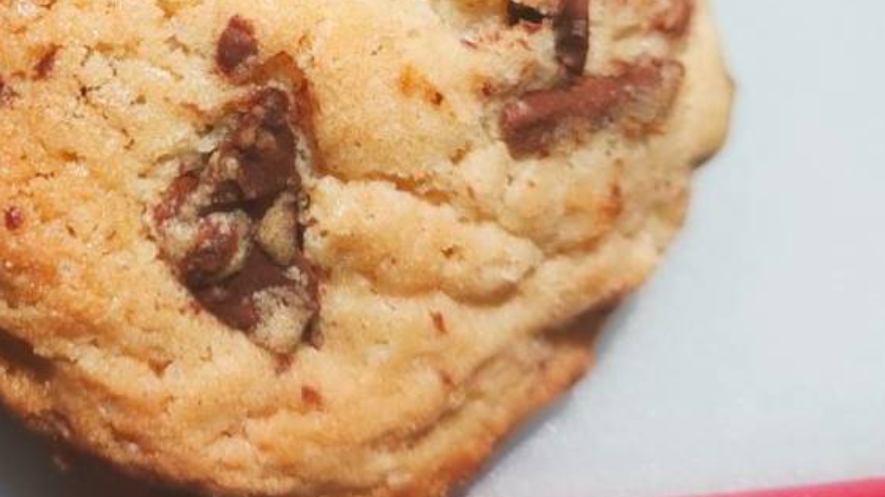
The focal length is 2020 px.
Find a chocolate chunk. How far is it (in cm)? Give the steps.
Position in the image: (245, 227)
Endpoints: (240, 100), (256, 341)
Size in the image = √((256 - 240)² + (341 - 100)²) = 242 px
True size ≈ 2.0 cm
Depth = focal length · true size / size in the image = 2020 · 2.0 / 242 = 16.7 cm
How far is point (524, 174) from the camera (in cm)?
17.0
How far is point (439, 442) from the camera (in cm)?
17.0
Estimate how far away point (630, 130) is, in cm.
17.5
